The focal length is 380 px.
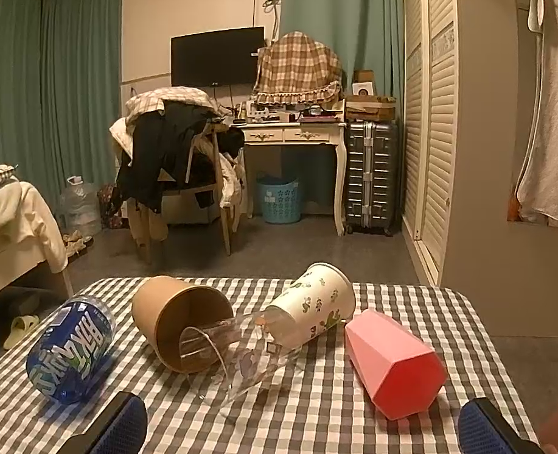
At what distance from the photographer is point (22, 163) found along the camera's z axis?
292.1 centimetres

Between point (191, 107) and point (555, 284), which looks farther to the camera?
point (191, 107)

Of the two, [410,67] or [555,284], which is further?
[410,67]

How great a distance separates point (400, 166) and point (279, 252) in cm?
96.6

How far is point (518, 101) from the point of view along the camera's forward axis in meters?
0.974

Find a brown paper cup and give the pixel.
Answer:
(182, 320)

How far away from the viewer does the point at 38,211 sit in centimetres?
142.7

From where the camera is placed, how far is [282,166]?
2.726 m

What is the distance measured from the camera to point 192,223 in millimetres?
2576

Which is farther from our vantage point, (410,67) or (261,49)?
(261,49)

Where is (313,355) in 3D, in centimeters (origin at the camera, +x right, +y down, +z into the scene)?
(3.4, 12.9, 36.4)

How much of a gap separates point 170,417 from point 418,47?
2.191m

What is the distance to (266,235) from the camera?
241.0cm

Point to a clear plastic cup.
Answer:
(236,359)

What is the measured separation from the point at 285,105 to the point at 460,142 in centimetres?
161.5

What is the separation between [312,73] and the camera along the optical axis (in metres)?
2.446

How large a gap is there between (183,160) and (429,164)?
1.179m

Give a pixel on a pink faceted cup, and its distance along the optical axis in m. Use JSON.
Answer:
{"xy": [392, 366], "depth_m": 0.254}

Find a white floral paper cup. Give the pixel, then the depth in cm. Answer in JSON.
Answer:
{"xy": [313, 299], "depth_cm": 37.3}

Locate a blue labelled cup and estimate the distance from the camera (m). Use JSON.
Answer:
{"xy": [72, 351], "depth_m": 0.292}

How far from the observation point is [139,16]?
107.97 inches

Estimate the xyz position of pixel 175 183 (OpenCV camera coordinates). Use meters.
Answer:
(-0.522, -0.232, 1.853)
